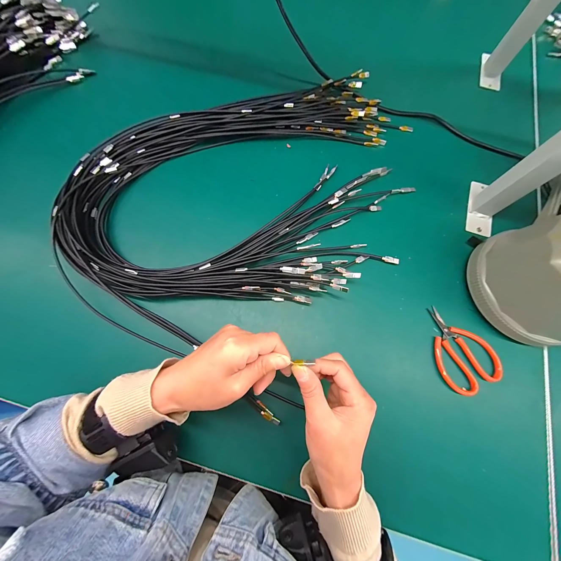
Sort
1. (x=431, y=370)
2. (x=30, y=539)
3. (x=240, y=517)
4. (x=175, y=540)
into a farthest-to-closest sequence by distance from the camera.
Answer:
1. (x=431, y=370)
2. (x=240, y=517)
3. (x=175, y=540)
4. (x=30, y=539)

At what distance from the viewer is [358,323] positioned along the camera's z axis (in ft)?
1.127

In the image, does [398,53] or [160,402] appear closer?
[160,402]

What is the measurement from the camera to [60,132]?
0.469 metres

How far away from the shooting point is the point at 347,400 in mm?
221

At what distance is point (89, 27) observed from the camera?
0.496m

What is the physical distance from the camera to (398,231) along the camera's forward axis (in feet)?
1.259

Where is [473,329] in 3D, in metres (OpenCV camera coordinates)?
(0.274, 0.070, 0.341)

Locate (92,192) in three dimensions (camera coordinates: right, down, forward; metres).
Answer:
(-0.292, -0.136, 0.373)

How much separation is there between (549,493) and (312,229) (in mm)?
433

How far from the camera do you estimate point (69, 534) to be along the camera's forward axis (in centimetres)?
16.8

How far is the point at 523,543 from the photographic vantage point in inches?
10.67

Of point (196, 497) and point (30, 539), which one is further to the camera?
point (196, 497)

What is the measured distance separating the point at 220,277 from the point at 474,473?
15.86 inches

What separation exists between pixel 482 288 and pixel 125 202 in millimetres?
546

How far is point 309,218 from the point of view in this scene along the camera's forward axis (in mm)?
378

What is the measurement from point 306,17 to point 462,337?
0.731 meters

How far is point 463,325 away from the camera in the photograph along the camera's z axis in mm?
344

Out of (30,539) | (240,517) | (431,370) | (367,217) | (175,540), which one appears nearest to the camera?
(30,539)

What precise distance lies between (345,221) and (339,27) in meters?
0.523

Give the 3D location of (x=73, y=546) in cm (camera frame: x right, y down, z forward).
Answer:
(-14.0, 18.0, 16.2)

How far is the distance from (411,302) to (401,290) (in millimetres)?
21

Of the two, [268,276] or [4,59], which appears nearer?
[268,276]
